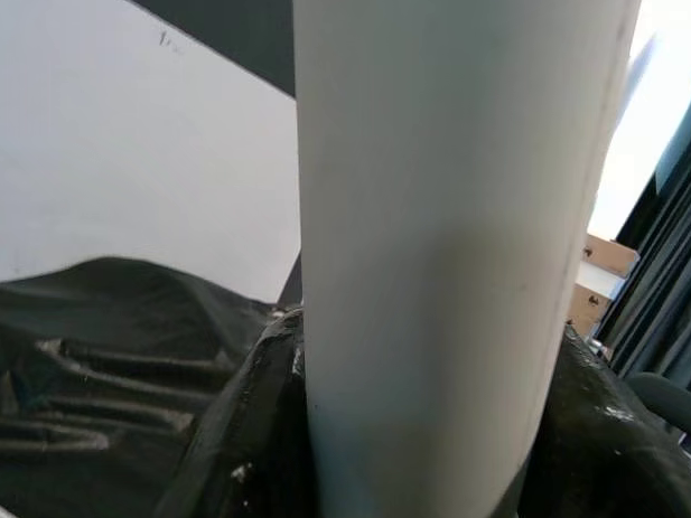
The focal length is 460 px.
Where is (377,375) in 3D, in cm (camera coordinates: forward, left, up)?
(5.6, -0.4, -1.5)

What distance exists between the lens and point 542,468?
0.059 m

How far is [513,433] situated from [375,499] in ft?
0.068

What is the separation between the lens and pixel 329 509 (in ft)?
0.216

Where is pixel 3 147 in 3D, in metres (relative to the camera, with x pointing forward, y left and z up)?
(0.420, 0.314, 0.103)

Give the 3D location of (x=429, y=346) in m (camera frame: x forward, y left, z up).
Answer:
(0.054, -0.010, -0.011)

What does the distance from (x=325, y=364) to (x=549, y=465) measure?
1.26 inches

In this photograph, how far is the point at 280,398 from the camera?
0.060m

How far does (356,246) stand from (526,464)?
0.127 ft

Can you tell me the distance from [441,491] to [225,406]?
0.031m

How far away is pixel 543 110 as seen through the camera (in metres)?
0.056

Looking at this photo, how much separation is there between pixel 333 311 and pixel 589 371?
38 mm

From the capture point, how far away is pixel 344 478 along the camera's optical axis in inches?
2.48

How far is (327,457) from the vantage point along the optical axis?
0.064m

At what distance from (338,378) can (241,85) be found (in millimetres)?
589

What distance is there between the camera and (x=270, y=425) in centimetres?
5.7

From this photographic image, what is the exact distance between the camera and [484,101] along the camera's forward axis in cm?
5.5

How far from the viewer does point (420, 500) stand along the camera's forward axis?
0.060 meters
